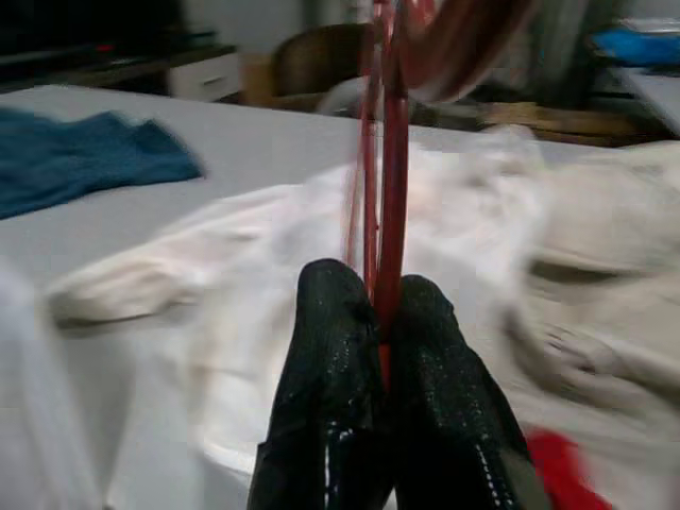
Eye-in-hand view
The surface at x=90, y=447 is at a depth of 23.4 centimetres.
The real-world distance between the surface at x=109, y=440 and the surface at x=268, y=330 is approximately 11.2 centimetres.
Relative to the camera, the surface at x=232, y=391 sits at a depth of 21.2 centimetres.
The vector from the surface at x=175, y=302 to the surface at x=95, y=305 has a length of 5.6 centimetres.
The scene depth at the surface at x=109, y=440 is 23.8 centimetres.
